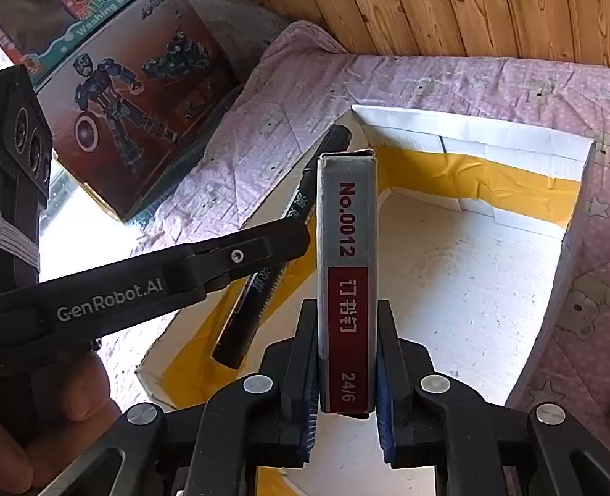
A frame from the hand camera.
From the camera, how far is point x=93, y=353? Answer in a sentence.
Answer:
The camera sees point x=93, y=353 at a depth of 135 mm.
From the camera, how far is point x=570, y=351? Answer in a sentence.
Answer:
The camera sees point x=570, y=351 at a depth of 232 mm.
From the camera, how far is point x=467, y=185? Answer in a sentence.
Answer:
The camera sees point x=467, y=185 at a depth of 318 mm.
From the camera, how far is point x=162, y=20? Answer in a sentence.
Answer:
The camera sees point x=162, y=20 at a depth of 668 mm.
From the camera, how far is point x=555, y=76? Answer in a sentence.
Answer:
The camera sees point x=555, y=76 at a depth of 389 mm.
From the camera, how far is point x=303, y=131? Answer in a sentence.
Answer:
The camera sees point x=303, y=131 at a depth of 589 mm.
